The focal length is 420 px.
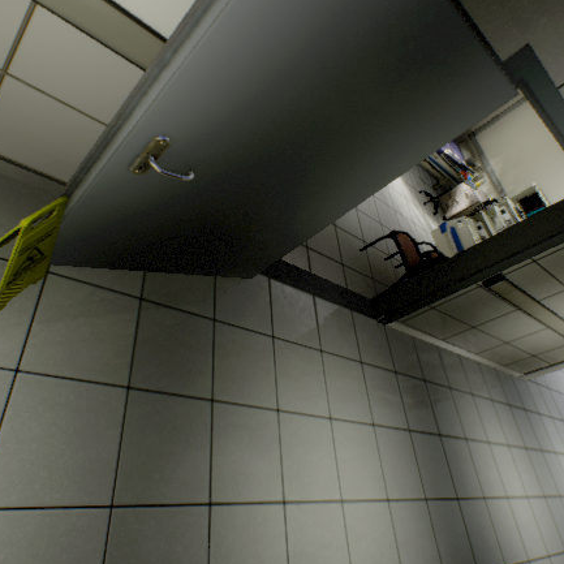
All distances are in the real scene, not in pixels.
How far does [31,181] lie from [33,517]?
157cm

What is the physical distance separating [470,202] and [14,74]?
674cm

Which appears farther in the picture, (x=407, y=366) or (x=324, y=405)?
(x=407, y=366)

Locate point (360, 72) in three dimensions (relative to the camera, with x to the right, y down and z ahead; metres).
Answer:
(0.29, -0.78, 1.45)

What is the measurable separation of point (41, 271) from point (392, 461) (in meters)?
2.79

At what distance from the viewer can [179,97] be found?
4.40 feet

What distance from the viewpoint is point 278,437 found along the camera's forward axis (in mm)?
2696

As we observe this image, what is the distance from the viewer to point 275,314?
10.4 ft

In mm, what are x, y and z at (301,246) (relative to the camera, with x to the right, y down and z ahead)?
(182, -340, 3787)

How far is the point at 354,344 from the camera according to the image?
3.69 m

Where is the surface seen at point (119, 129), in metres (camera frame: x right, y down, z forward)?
(-0.59, -0.56, 1.49)

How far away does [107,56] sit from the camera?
168 centimetres

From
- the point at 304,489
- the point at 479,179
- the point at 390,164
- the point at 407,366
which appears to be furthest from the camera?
the point at 479,179

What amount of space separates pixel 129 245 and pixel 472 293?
3040 mm

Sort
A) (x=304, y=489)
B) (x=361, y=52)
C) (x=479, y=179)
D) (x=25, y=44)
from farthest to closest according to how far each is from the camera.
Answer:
(x=479, y=179), (x=304, y=489), (x=25, y=44), (x=361, y=52)

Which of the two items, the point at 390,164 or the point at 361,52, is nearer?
the point at 361,52

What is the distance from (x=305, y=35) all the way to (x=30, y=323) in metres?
1.73

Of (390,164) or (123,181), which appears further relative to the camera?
(390,164)

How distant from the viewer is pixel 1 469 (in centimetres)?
172

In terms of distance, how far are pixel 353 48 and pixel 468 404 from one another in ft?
14.2

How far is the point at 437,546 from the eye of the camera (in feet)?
10.8

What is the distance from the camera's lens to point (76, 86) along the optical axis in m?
1.79

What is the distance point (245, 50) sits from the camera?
4.06ft
